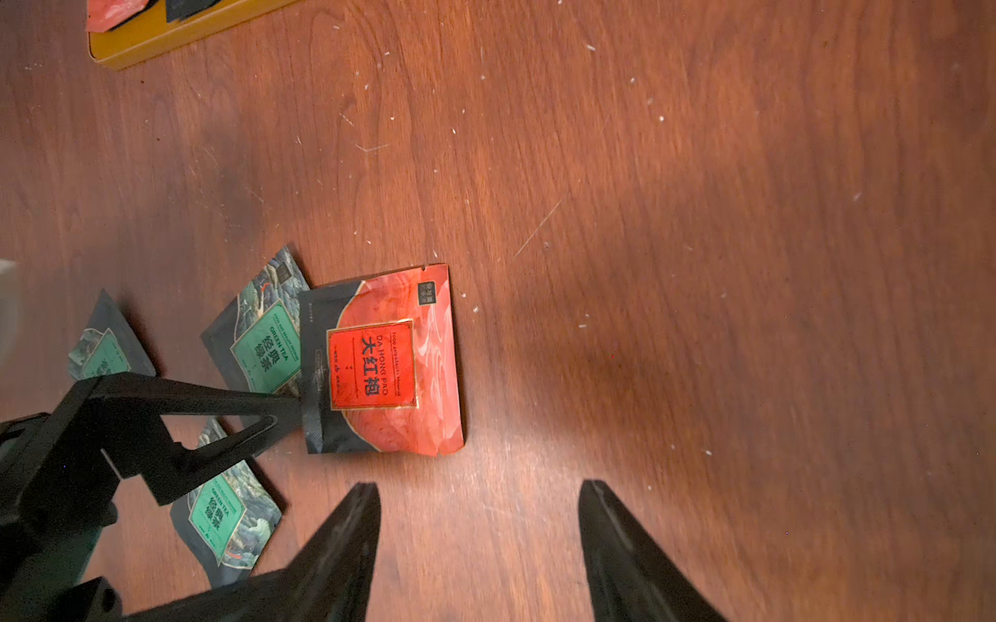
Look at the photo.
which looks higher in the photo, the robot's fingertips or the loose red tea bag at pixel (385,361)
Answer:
the loose red tea bag at pixel (385,361)
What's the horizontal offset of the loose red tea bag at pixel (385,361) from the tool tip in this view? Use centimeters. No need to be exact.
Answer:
5 centimeters to the left
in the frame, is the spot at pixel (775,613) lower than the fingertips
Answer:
yes
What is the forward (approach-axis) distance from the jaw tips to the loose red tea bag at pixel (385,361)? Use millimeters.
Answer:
74 millimeters
